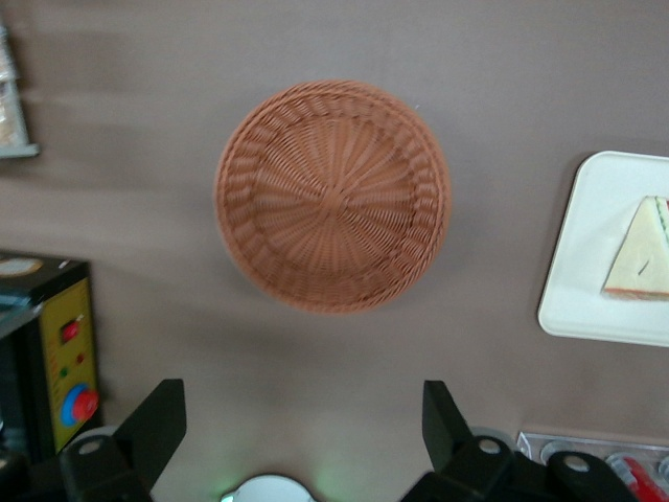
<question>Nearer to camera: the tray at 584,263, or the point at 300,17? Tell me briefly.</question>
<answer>The point at 300,17 is in front.</answer>
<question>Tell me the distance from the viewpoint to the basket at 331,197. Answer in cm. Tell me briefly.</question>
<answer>Somewhere near 54.7 cm.</answer>
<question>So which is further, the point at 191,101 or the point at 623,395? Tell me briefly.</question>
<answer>The point at 623,395.</answer>
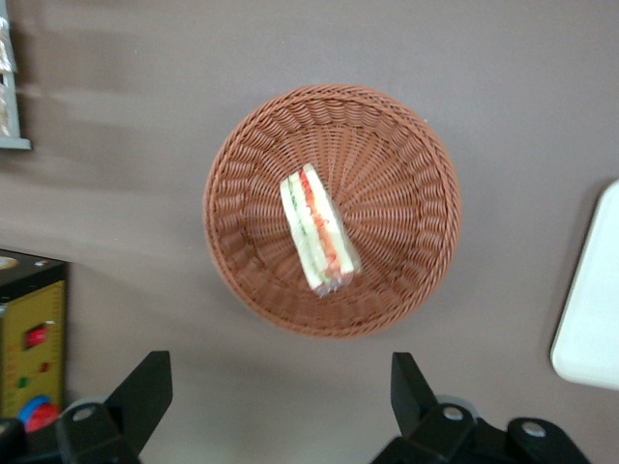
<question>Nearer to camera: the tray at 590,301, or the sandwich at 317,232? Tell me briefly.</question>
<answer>The sandwich is in front.</answer>
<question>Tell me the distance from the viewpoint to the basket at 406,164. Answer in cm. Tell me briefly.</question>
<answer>Somewhere near 45.6 cm.</answer>
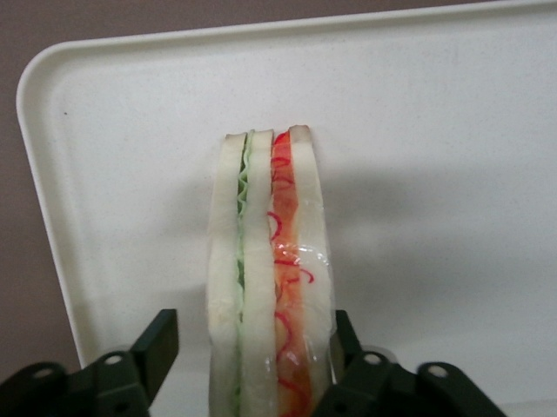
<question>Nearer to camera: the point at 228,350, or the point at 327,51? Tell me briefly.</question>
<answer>The point at 228,350 is in front.</answer>
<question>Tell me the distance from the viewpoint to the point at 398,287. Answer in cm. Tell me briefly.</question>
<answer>Somewhere near 20.8 cm.</answer>
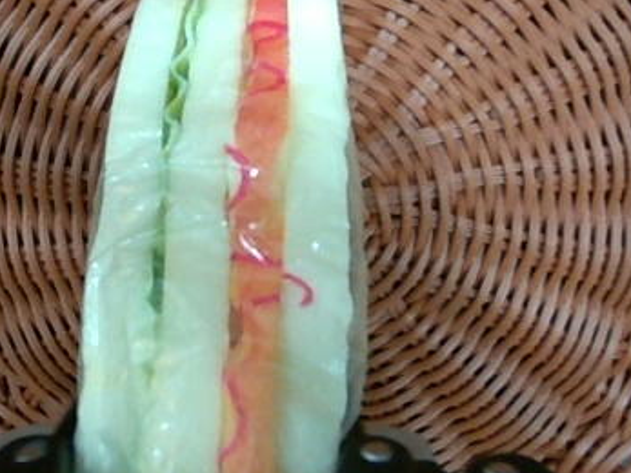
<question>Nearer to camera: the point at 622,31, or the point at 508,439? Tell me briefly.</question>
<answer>The point at 622,31 is in front.</answer>
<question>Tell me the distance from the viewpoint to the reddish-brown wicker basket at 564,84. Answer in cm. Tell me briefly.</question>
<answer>Somewhere near 19.2 cm.</answer>
